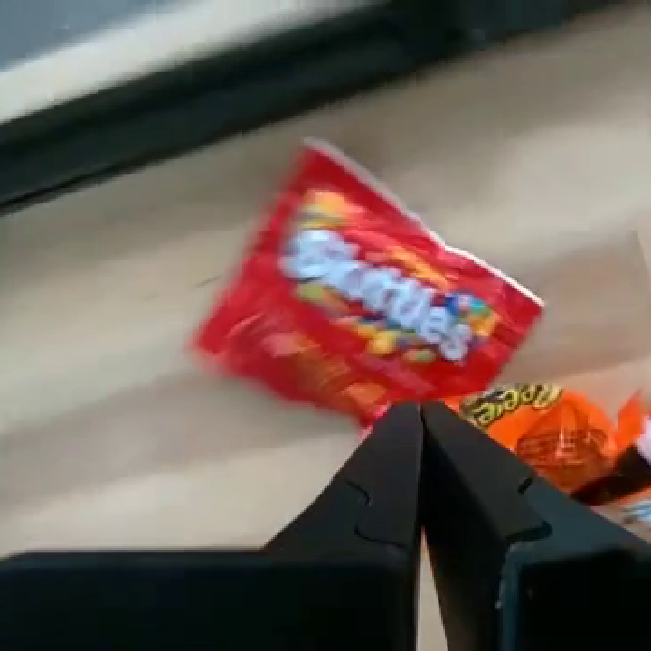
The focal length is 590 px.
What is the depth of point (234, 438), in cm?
18.9
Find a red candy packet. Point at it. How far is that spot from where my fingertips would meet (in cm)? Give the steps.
Where the fingertips would meet: at (426, 425), depth ≈ 10.9 cm
Red candy packet: at (367, 319), depth ≈ 16.7 cm
Forward = object depth - fingertip depth = 16.7 - 10.9 = 5.8 cm
Right of the fingertips ≈ -1.1 cm
Down from the fingertips ≈ -2.0 cm
Straight-line distance = √(forward² + right² + down²) = √(5.8² + (-1.1)² + (-2.0)²) = 6.2 cm
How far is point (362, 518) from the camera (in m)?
0.063
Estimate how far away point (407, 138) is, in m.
0.173
